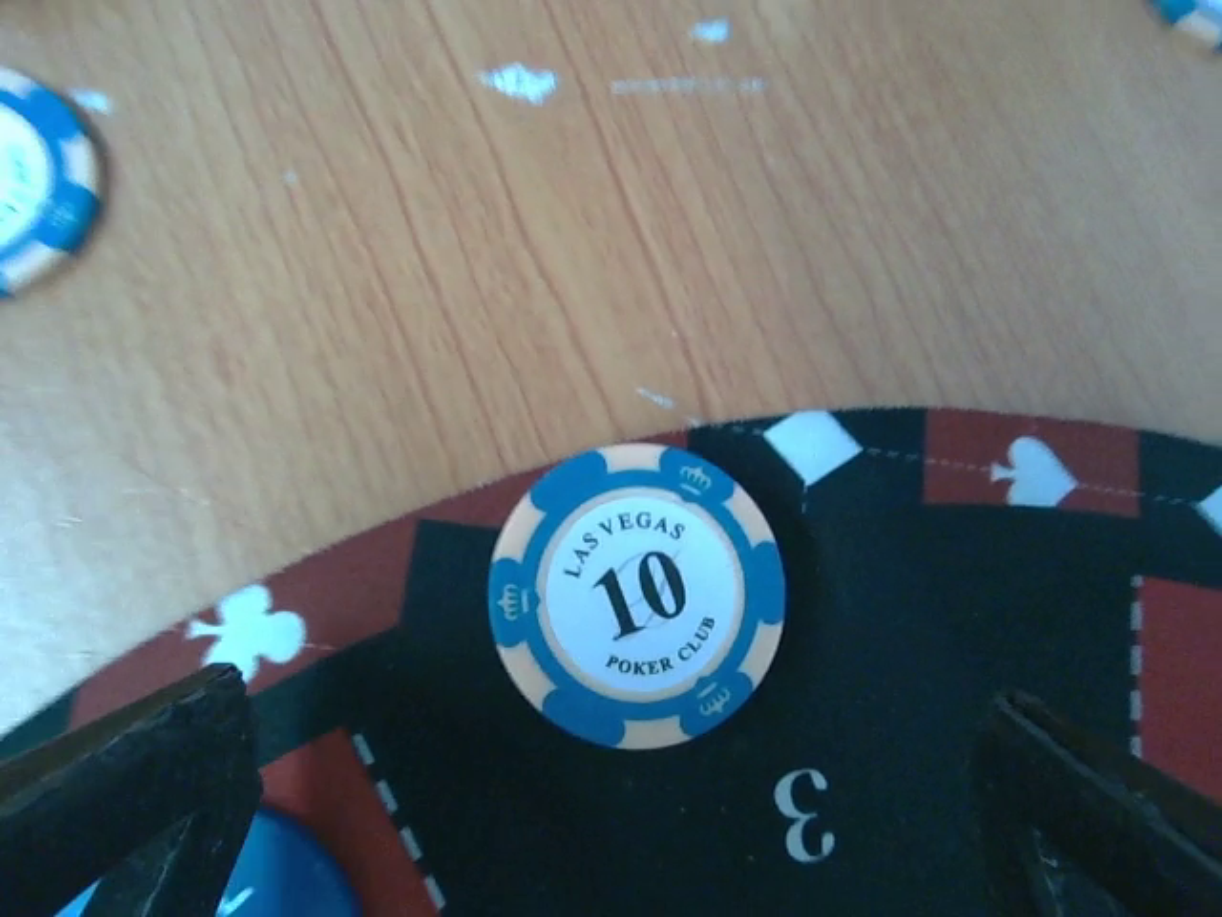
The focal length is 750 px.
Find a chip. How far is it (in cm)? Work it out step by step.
Position in the image: (638, 577)
Edges: (636, 444), (636, 747)
Size in pixels = 747 − 444 = 303 px
Actual size ≈ 4.0 cm
Distance from the camera = focal length × actual size ÷ size in pixels = 750 × 4.0 ÷ 303 = 9.9 cm
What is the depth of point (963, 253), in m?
0.141
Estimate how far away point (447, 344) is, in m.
0.124
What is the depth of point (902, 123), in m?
0.144
